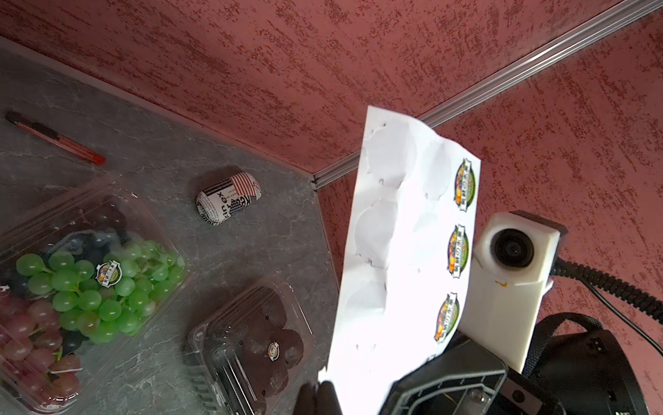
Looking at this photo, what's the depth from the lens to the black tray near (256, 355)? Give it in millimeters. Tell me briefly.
The black tray near (256, 355) sits 408 millimeters from the camera.

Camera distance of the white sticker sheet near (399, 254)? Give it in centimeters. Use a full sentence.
The white sticker sheet near (399, 254) lies at roughly 11.6 centimeters from the camera.

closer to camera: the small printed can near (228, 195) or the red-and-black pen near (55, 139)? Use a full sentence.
Of the red-and-black pen near (55, 139) and the small printed can near (228, 195), the one nearer the lens is the red-and-black pen.

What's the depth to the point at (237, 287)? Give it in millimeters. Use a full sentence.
In camera coordinates, the point at (237, 287) has a depth of 537 millimeters.

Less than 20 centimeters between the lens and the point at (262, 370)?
no

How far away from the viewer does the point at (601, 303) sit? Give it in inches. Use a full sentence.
The z-distance from the camera to the point at (601, 303) is 25.0 inches.

